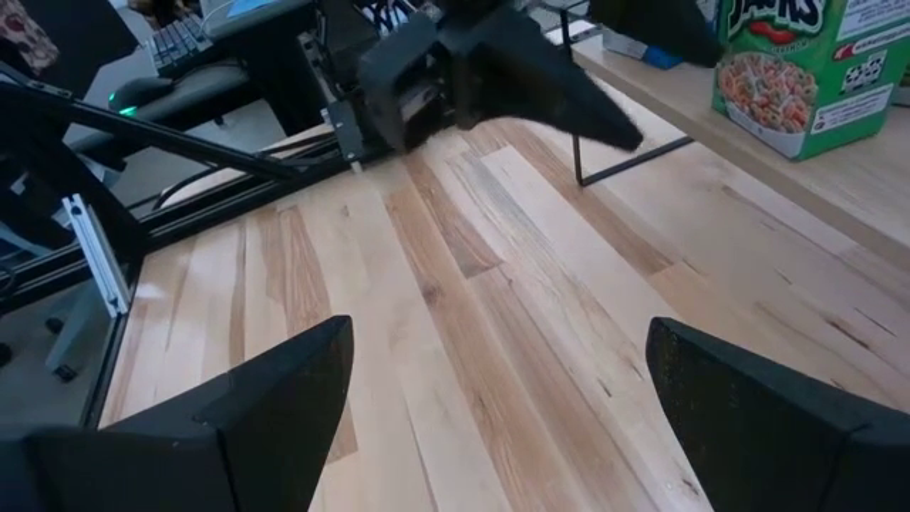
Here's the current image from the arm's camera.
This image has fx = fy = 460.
Input: Distance between end-effector fingertips and the box located at (814, 64)?
A: 3.6 inches B: 15.6 inches C: 7.5 inches
Output: C
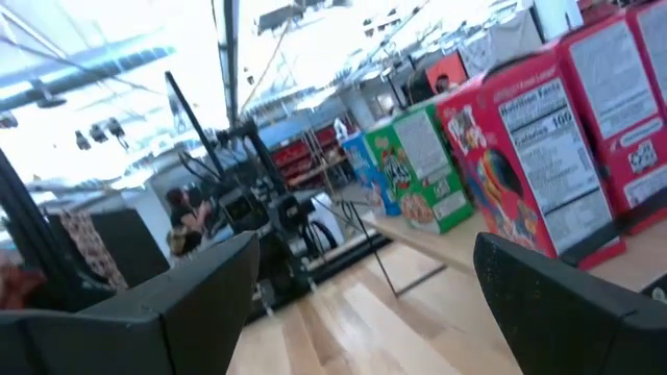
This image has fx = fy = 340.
Input: Distance between end-effector fingertips and the red box located at (511, 121)?
A: 2.3 inches B: 4.7 inches
Output: B
